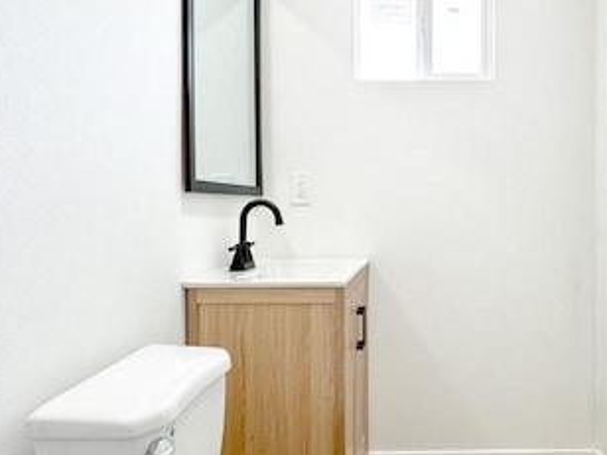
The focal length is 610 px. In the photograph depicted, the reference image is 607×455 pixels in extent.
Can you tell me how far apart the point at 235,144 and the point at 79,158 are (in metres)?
0.95

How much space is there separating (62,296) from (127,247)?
275mm

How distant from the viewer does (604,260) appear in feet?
7.33

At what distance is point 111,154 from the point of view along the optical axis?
1.47 metres

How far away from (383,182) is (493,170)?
461mm

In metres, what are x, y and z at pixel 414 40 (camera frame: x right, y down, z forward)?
(0.49, -0.82, 2.57)

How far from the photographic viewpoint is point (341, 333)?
5.90ft

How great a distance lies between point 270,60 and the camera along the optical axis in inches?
101

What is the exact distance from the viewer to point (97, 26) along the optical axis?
1.41 metres

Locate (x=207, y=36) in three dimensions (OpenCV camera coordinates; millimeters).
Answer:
(-289, -615, 2024)

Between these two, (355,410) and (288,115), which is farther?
(288,115)

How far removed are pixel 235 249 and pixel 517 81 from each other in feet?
4.30

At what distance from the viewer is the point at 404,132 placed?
8.09 feet

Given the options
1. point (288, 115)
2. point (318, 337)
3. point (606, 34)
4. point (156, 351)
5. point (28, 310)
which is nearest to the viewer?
point (28, 310)

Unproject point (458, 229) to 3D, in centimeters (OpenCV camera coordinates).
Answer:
(65, 1, 244)

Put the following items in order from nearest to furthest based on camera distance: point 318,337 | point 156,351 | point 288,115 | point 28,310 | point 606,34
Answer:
point 28,310
point 156,351
point 318,337
point 606,34
point 288,115

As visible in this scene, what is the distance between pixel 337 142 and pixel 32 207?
1.50 m

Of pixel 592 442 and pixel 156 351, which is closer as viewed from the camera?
pixel 156 351

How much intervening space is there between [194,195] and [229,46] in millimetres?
588

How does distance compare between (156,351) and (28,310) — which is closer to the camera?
(28,310)

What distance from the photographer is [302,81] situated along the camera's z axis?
2538mm

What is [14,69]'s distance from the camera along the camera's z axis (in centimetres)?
114

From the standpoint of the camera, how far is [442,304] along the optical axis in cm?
247
